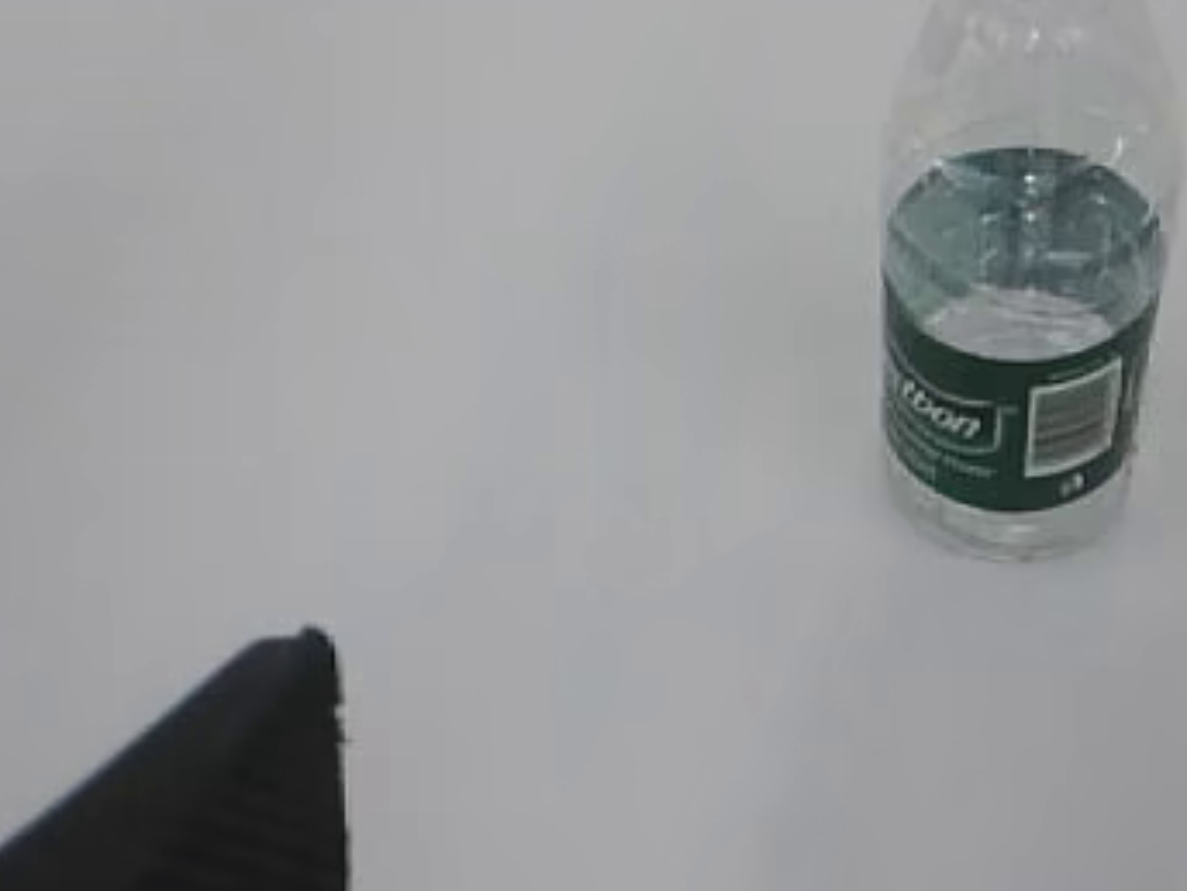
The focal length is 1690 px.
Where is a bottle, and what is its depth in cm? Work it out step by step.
Position in the image: (1026, 208)
Edges: (881, 179), (1177, 190)
Span in the image = √((1177 - 881)² + (190 - 179)²) = 296 px
Actual span ≈ 5.7 cm
Distance = focal length · actual span / span in the image = 1690 · 5.7 / 296 = 32.5 cm
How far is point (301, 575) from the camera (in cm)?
40.3
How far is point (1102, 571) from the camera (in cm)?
39.0
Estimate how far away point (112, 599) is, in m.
0.40
